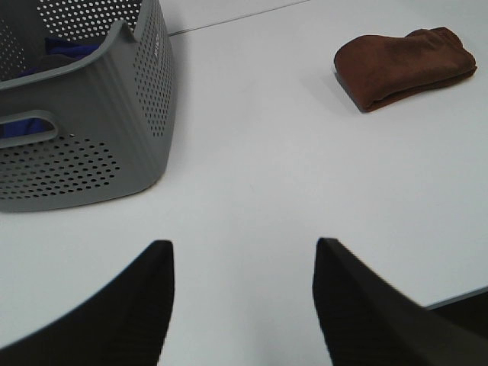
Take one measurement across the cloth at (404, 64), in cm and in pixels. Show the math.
True size ≈ 7.8 cm
Opposite edges: (396, 37), (414, 93)
Apparent size = √((414 - 396)² + (93 - 37)²) = 59 px
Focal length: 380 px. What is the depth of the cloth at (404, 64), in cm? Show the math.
Depth = focal length · true size / apparent size = 380 · 7.8 / 59 = 50.2 cm
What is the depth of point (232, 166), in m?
0.474
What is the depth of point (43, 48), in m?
0.650
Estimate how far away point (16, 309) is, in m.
0.390
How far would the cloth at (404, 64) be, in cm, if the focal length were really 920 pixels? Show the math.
Depth = focal length · true size / apparent size = 920 · 7.8 / 59 = 121.6 cm
